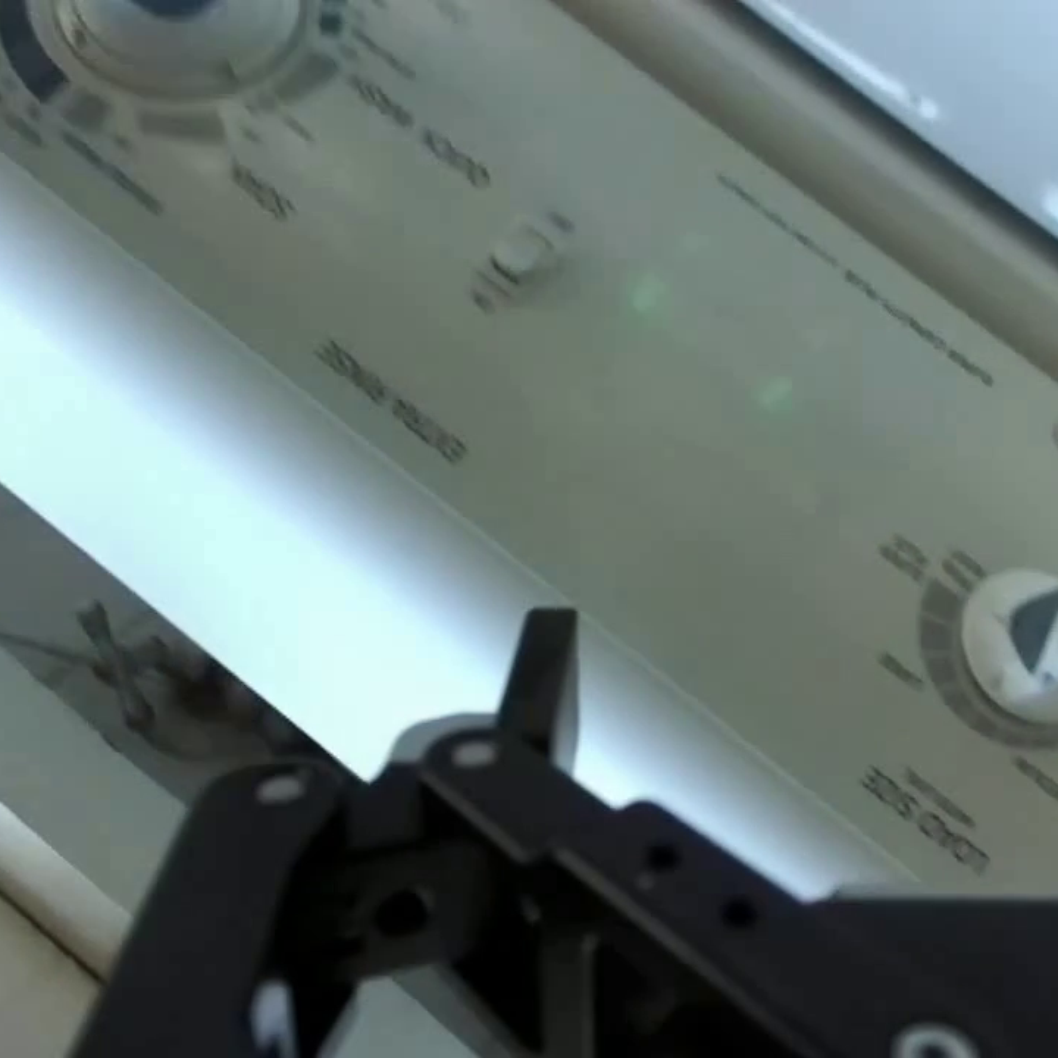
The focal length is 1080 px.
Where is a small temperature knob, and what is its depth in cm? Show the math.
Position in the image: (1039, 619)
Edge pixels: (1030, 721), (1040, 572)
Span in pixels = √((1040 - 1030)² + (721 - 572)²) = 149 px
Physical span ≈ 3.9 cm
Depth = focal length · physical span / span in pixels = 1080 · 3.9 / 149 = 28.3 cm
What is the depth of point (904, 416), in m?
0.30
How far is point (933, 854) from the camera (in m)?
0.26
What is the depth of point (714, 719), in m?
0.26
